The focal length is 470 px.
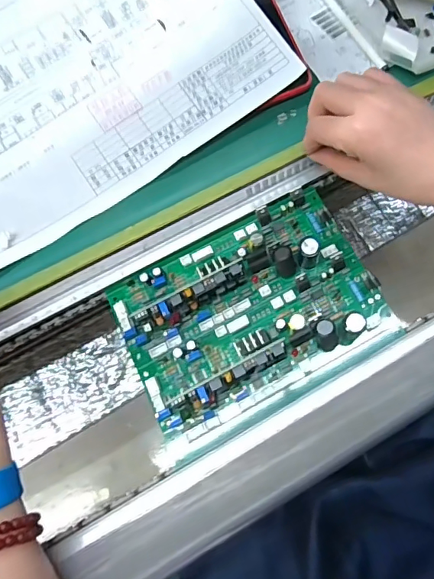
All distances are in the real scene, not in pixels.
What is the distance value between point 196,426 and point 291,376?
71mm

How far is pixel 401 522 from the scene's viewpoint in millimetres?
413

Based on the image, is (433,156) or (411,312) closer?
(433,156)

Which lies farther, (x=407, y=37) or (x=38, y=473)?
(x=38, y=473)

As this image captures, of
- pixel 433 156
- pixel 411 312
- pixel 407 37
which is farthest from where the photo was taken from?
pixel 411 312

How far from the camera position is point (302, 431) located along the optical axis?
0.316 m

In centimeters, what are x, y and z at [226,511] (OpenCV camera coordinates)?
(0.8, 13.3, 31.4)

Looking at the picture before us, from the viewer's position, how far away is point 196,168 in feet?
1.252

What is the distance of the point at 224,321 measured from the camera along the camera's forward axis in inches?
13.77

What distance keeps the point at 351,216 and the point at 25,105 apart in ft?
1.012

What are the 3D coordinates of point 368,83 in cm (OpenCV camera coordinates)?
(10.0, -13.7, 28.9)

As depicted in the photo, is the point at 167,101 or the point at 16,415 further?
the point at 16,415

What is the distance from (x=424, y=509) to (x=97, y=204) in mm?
366

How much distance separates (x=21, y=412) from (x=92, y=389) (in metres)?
0.062

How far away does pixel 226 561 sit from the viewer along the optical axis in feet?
1.522

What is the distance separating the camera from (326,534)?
41.1 centimetres

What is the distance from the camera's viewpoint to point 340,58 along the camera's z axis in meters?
0.382

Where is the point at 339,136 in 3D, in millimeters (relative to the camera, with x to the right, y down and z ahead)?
(79, -100, 288)

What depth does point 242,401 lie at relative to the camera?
334 millimetres

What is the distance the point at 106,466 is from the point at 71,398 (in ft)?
0.216

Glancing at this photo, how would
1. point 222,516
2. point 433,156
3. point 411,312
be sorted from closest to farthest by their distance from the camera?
point 433,156 < point 222,516 < point 411,312

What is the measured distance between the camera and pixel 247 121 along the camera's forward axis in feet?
1.232

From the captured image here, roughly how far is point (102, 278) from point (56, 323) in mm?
48
